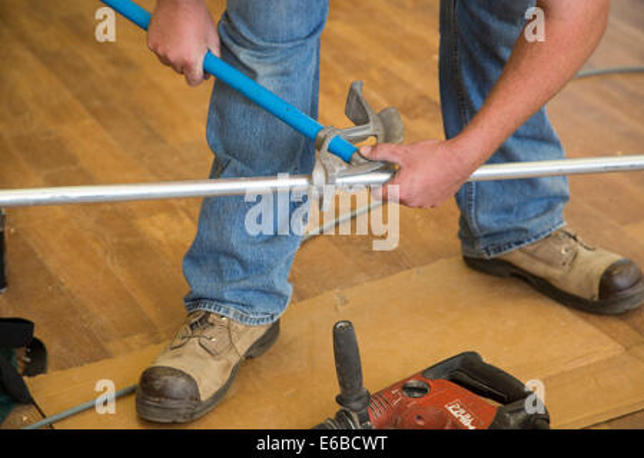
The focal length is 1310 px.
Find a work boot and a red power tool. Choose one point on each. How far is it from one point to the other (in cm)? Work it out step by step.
Work boot: pixel (199, 367), depth ≈ 196.5 cm
Red power tool: pixel (432, 395), depth ≈ 184.1 cm
Gap across the image ≈ 34.0 cm
Depth gap = 196.5 - 184.1 = 12.4 cm
Total distance = √(gap across the image² + depth gap²) = √(34.0² + 12.4²) = 36.2 cm
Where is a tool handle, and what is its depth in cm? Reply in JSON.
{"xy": [478, 378], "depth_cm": 187.6}
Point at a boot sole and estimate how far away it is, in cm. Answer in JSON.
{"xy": [203, 407], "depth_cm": 195.5}
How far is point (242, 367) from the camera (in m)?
2.069
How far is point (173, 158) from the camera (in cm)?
261.9
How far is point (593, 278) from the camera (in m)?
2.183
